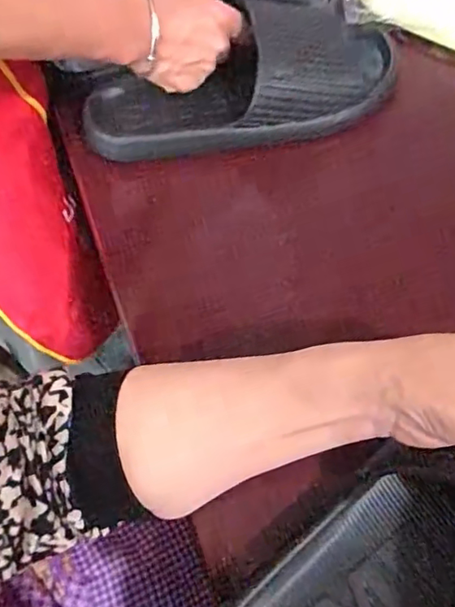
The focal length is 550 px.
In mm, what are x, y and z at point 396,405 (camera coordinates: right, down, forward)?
(76, 46, 249)

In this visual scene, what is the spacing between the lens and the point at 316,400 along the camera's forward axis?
10.65 inches

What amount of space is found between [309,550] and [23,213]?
0.359m

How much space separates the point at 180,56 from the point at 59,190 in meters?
0.167

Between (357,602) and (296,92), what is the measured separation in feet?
1.160

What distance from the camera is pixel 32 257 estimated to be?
0.519 metres

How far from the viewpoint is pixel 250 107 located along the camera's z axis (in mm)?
438

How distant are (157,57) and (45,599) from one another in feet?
1.482

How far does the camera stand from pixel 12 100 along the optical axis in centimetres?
43.5

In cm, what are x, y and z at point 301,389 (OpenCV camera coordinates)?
(3.6, 4.3, 27.4)

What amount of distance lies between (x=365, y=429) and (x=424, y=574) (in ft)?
0.303

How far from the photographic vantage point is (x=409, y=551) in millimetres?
301

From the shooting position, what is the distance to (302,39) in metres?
0.450

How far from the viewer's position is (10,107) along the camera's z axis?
1.423 ft

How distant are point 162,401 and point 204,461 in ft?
0.128

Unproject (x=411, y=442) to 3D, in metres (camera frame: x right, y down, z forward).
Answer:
(0.088, 0.068, 0.268)

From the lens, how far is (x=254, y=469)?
0.303m

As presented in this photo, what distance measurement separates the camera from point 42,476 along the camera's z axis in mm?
292
